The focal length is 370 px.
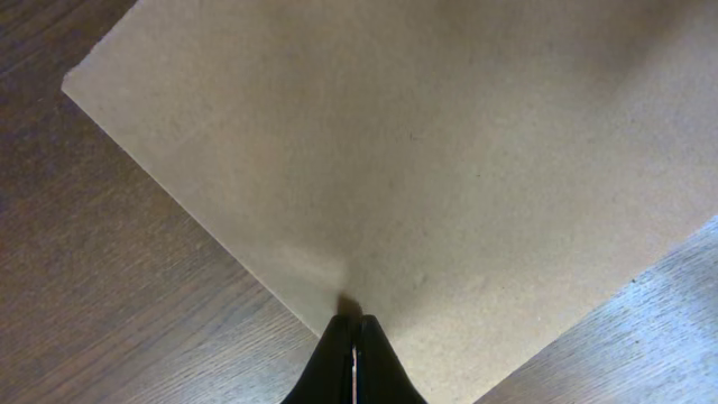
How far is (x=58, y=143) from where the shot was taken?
0.603ft

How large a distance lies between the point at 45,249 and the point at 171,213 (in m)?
0.072

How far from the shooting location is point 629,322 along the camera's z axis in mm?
216

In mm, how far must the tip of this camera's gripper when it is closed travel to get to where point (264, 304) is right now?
124

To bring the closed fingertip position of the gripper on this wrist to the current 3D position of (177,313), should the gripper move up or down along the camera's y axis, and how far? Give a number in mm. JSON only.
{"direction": "down", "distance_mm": 29}

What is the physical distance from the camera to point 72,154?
0.607 feet

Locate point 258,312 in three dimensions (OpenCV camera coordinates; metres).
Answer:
(-0.057, 0.062, 0.206)

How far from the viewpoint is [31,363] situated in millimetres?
206

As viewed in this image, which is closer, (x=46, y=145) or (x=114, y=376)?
(x=46, y=145)

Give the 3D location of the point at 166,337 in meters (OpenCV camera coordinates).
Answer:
(-0.110, 0.077, 0.206)

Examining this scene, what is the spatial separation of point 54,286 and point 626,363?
33.7 cm

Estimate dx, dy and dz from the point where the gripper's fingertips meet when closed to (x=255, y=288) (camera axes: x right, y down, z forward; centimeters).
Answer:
(-5.7, 1.4, 10.8)

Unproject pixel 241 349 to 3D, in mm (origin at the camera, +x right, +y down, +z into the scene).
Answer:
(-68, 85, 210)

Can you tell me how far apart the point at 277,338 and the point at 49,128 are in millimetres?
161

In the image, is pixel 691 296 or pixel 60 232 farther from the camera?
pixel 691 296

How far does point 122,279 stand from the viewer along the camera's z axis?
0.652 ft

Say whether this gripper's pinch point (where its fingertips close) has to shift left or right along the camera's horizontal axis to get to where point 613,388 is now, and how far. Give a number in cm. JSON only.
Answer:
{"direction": "right", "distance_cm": 15.9}

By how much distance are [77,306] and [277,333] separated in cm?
11.2

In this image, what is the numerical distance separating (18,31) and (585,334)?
34.2 cm

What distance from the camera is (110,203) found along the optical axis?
0.625 feet

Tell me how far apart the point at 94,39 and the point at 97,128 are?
4.2cm

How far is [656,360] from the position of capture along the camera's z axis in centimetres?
22.2

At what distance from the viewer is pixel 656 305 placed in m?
0.215

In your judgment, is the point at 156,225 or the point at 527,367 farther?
the point at 527,367

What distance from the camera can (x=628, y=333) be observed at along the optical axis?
0.218m
